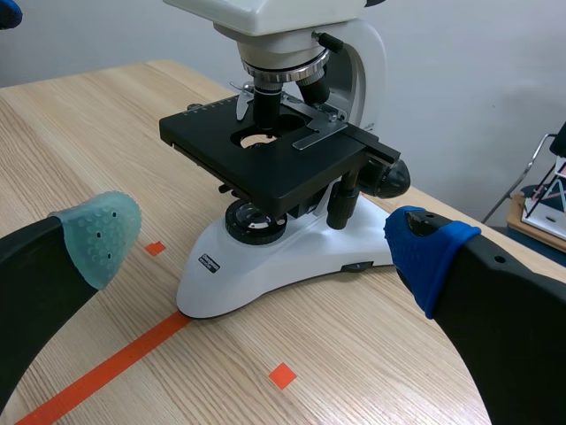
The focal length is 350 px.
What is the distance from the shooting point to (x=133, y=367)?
313mm

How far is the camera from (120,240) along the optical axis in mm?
105

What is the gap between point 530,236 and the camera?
3.307 ft

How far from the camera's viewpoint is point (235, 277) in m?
0.34

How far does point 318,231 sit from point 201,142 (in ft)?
0.54

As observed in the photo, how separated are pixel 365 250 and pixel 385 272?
0.06 meters

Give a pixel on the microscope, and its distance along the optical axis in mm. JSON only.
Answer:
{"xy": [283, 169], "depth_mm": 258}

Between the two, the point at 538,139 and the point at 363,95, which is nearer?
the point at 363,95

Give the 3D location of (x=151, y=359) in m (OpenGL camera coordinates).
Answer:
(-0.128, -0.139, -0.321)

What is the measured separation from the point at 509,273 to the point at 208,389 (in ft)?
0.99

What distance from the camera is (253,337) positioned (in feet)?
1.15

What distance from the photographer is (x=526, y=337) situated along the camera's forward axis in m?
0.07

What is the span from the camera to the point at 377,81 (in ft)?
1.05

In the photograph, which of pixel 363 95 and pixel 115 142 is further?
pixel 115 142

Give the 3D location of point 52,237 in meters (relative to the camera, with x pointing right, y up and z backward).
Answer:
(-0.056, -0.006, -0.081)

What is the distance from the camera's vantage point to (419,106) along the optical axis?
122.9cm

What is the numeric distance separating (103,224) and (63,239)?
0.044ft

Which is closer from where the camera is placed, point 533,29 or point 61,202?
point 61,202
